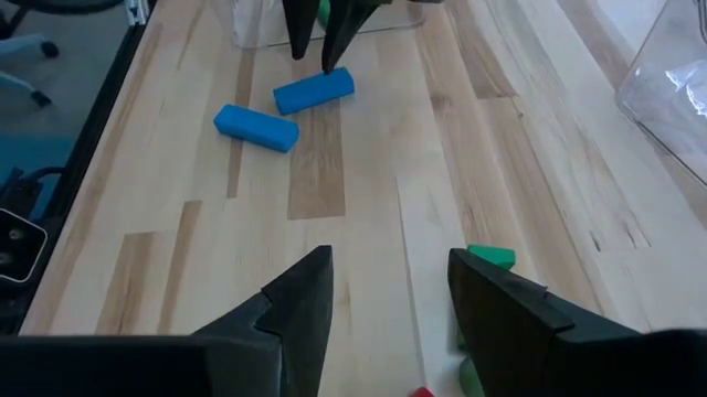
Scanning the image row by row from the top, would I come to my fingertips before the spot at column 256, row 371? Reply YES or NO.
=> YES
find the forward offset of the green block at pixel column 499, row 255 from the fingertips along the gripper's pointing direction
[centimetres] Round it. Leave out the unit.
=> 10
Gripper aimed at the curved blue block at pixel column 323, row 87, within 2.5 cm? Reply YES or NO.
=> NO
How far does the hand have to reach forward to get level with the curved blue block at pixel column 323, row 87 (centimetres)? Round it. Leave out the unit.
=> 26
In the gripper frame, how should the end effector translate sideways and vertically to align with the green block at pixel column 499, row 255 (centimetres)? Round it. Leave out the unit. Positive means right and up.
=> (+8, -6)
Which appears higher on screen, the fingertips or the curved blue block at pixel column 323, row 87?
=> the curved blue block at pixel column 323, row 87
